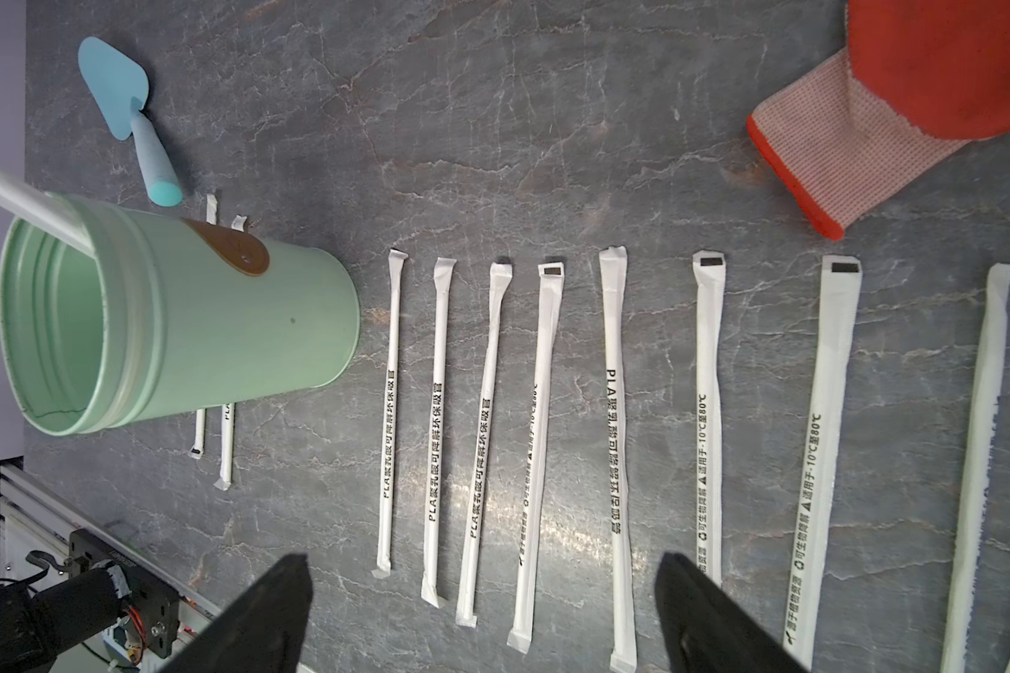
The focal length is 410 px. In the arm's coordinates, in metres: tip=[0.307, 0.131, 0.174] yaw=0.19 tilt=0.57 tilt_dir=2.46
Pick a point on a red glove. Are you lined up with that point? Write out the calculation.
Red glove: pixel (939, 79)
Where the gripper would land: (584, 432)
Gap right in the picture ≈ 0.146 m
Gap up in the picture ≈ 0.156 m
Picture right, in the arm's axes = (cos(yaw), sin(yaw)) = (cos(0.19), sin(0.19)) = (0.982, 0.189)
Picture up, in the arm's axes = (-sin(yaw), cos(yaw)) = (-0.189, 0.982)
Move = gap right × picture right + gap up × picture up = 0.146 × (0.982, 0.189) + 0.156 × (-0.189, 0.982) = (0.114, 0.181) m
New position = tip + move = (0.307, 0.131) + (0.114, 0.181) = (0.421, 0.312) m
Distance to move = √(0.114² + 0.181²) = 0.214 m
Lined up (within 0.02 m)? 0.214 ≥ 0.02, so no
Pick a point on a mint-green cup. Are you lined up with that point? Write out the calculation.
Mint-green cup: pixel (141, 332)
Where the gripper would land: (584, 432)
Gap right in the picture ≈ -0.171 m
Gap up in the picture ≈ 0.054 m
Picture right, in the arm's axes = (cos(yaw), sin(yaw)) = (cos(0.19), sin(0.19)) = (0.982, 0.189)
Picture up, in the arm's axes = (-sin(yaw), cos(yaw)) = (-0.189, 0.982)
Move = gap right × picture right + gap up × picture up = -0.171 × (0.982, 0.189) + 0.054 × (-0.189, 0.982) = (-0.178, 0.021) m
New position = tip + move = (0.307, 0.131) + (-0.178, 0.021) = (0.129, 0.152) m
Distance to move = √((-0.178)² + 0.021²) = 0.179 m
Lined up (within 0.02 m)? 0.179 ≥ 0.02, so no
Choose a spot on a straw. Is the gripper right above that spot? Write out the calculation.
Straw: pixel (8, 189)
Where the gripper would land: (584, 432)
Gap right in the picture ≈ -0.189 m
Gap up in the picture ≈ 0.105 m
Picture right, in the arm's axes = (cos(yaw), sin(yaw)) = (cos(0.19), sin(0.19)) = (0.982, 0.189)
Picture up, in the arm's axes = (-sin(yaw), cos(yaw)) = (-0.189, 0.982)
Move = gap right × picture right + gap up × picture up = -0.189 × (0.982, 0.189) + 0.105 × (-0.189, 0.982) = (-0.205, 0.067) m
New position = tip + move = (0.307, 0.131) + (-0.205, 0.067) = (0.102, 0.198) m
Distance to move = √((-0.205)² + 0.067²) = 0.216 m
Lined up (within 0.02 m)? 0.216 ≥ 0.02, so no
